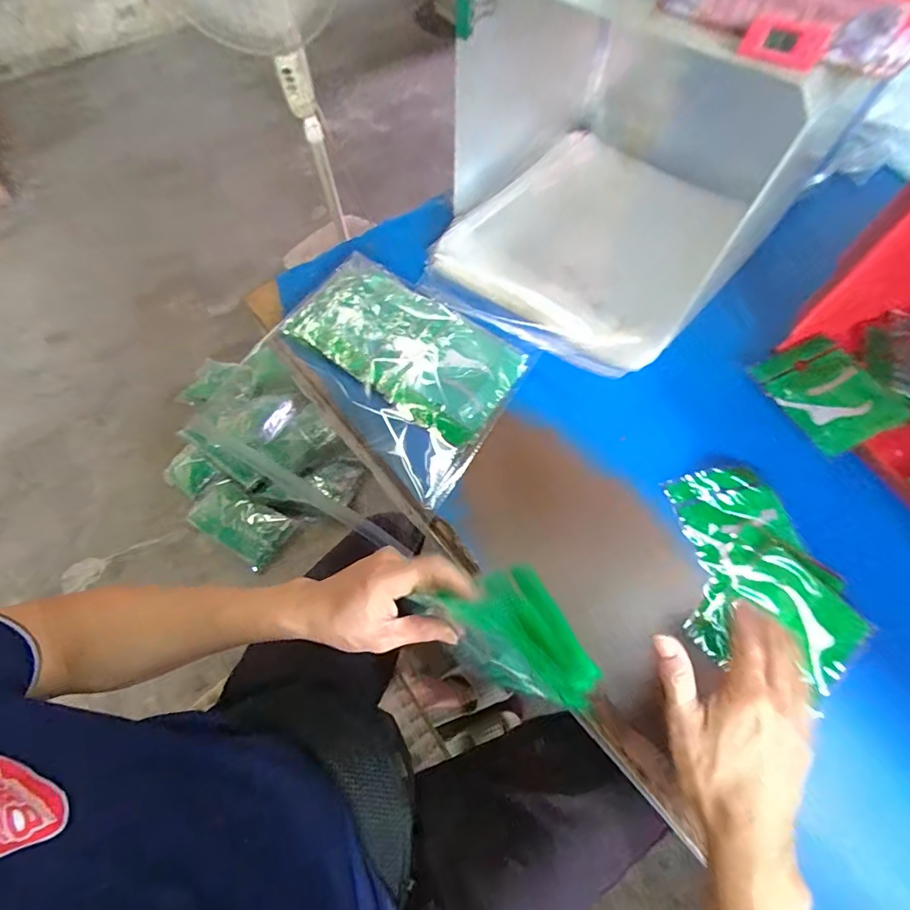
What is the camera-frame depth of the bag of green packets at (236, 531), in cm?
121.4
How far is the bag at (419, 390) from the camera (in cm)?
53.8
